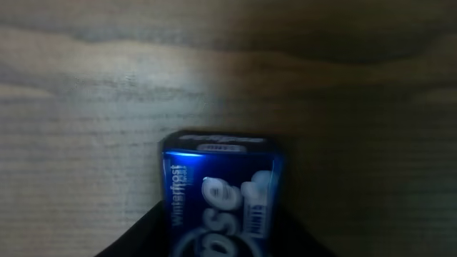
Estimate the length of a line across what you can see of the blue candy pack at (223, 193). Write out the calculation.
Actual size ≈ 3.5 cm
Edges: (164, 193), (277, 193)
Size in the image = 277 - 164 = 113 px
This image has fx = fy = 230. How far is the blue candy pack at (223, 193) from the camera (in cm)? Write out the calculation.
Depth = focal length · actual size / size in the image = 230 · 3.5 / 113 = 7.1 cm
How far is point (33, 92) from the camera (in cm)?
8.7
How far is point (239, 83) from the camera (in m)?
0.088
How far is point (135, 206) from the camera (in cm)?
9.8
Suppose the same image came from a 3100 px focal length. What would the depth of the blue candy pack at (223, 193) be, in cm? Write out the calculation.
Depth = focal length · actual size / size in the image = 3100 · 3.5 / 113 = 96.0 cm
